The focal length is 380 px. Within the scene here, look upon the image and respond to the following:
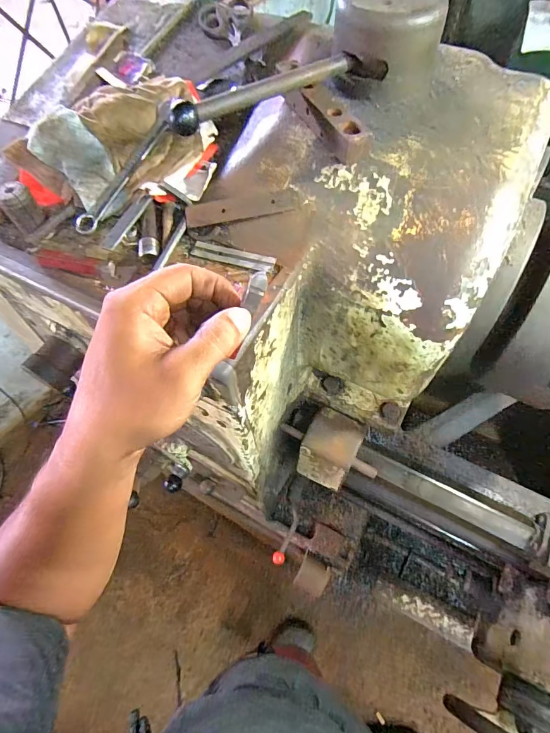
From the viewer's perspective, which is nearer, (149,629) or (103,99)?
(103,99)

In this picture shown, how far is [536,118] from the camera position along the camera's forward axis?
39.2cm

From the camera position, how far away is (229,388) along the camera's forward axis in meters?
0.351

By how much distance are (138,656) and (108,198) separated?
1336 mm

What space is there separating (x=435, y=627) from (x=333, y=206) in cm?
121.8

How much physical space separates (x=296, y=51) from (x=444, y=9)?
0.650 ft

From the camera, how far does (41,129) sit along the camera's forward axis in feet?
1.247

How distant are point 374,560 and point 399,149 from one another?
4.152ft

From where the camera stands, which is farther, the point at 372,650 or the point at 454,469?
the point at 372,650

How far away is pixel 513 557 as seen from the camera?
665 mm

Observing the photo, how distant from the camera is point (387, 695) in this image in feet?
3.732

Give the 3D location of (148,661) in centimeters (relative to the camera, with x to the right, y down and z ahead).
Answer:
(-38.6, 90.2, 116.9)

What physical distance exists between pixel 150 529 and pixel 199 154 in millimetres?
1328

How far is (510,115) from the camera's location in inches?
15.34

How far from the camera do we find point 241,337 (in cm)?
22.0

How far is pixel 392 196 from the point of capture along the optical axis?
1.186 feet

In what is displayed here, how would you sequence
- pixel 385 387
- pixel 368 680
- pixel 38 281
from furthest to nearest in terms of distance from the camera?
pixel 368 680 → pixel 385 387 → pixel 38 281

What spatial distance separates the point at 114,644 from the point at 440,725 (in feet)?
3.197

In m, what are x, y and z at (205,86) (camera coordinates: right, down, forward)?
(-0.086, -0.348, 0.476)

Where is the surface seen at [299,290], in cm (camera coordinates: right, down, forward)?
(2.6, -8.0, 40.4)

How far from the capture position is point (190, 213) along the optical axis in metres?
0.401

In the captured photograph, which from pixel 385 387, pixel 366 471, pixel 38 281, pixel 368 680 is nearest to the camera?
pixel 38 281

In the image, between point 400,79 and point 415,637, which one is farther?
point 415,637
